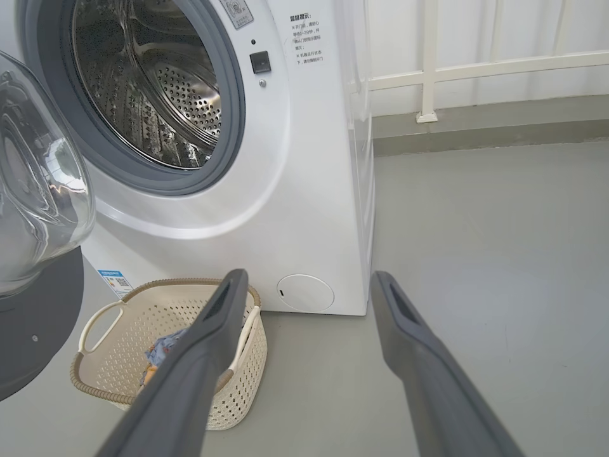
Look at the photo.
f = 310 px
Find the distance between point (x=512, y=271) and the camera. Close to 59 cm.
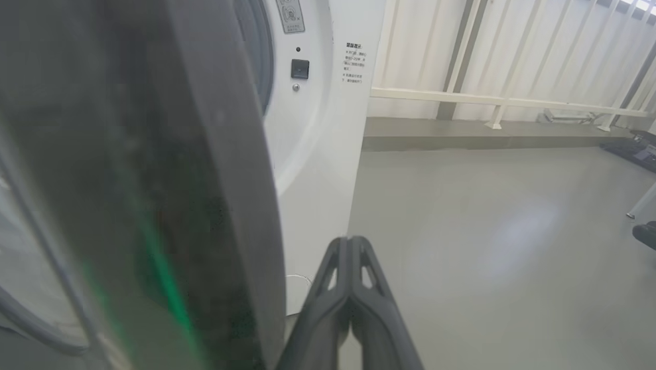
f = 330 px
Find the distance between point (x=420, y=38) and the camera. Close to 132 cm.
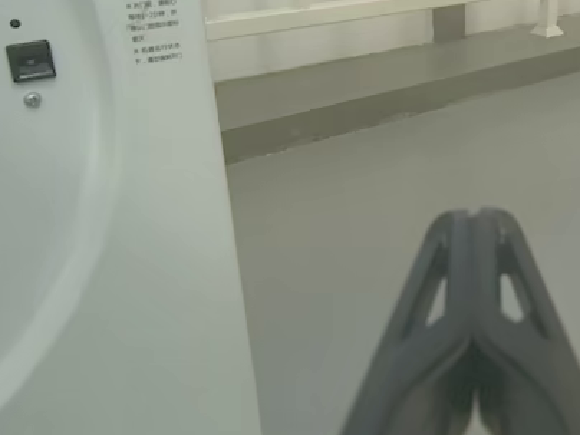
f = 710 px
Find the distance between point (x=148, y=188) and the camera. Close to 48 cm.
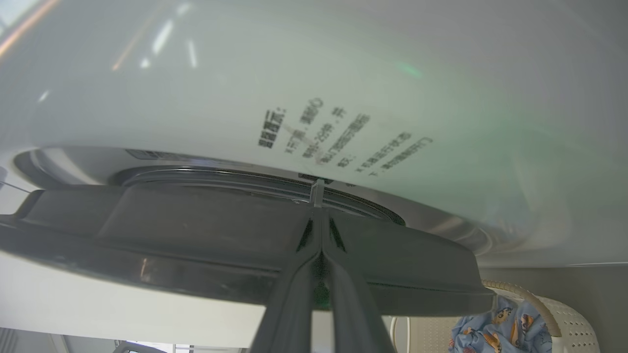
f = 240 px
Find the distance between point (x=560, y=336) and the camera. Close to 24 cm.
